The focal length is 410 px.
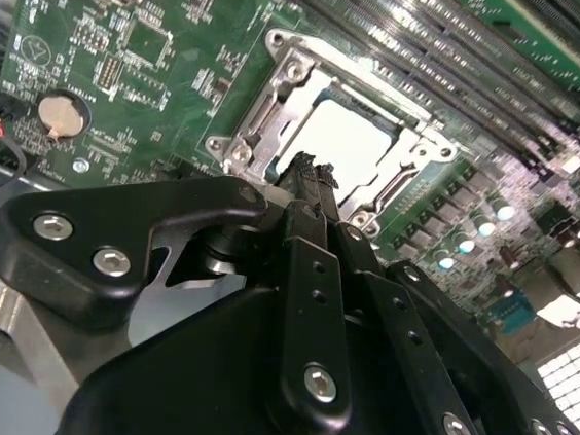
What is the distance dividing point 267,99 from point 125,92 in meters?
0.064

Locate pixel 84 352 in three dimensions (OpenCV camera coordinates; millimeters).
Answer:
(-33, 22, 65)

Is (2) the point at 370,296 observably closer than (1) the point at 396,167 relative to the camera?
Yes

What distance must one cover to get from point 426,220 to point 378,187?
0.034 metres

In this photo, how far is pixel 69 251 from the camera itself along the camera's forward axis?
6.7 cm

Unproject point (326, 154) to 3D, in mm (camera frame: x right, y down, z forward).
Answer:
(17, -29, 186)

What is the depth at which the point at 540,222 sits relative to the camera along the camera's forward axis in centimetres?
21.7

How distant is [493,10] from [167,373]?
0.151m

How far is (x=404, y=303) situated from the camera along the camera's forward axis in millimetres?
96

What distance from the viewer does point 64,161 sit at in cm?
19.9

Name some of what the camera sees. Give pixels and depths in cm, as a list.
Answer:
- cpu cover (258, 116): 17.7 cm

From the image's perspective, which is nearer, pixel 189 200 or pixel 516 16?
pixel 189 200

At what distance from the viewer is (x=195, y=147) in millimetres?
193

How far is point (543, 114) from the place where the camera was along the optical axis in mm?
179

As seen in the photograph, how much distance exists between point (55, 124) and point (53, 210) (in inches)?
5.18

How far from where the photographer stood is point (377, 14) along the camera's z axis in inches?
6.16

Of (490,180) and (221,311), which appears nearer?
(221,311)

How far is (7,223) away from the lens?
0.215 feet
